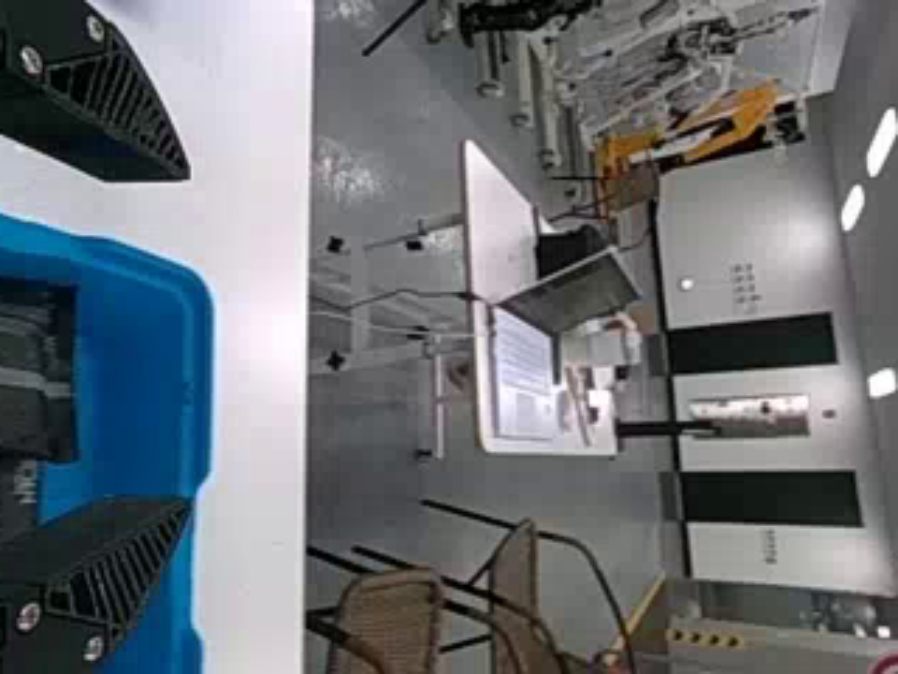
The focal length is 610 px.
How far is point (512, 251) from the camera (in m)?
1.326
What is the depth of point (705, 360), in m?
8.826
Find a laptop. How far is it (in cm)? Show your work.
Location: (587, 290)
Opposite edges: (495, 419), (595, 254)
Size in the image = √((595 − 495)² + (419 − 254)²) = 193 px
Physical size ≈ 34.6 cm
Distance from the camera = focal length × physical size ÷ size in the image = 610 × 34.6 ÷ 193 = 109.4 cm
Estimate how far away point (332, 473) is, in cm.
184.4
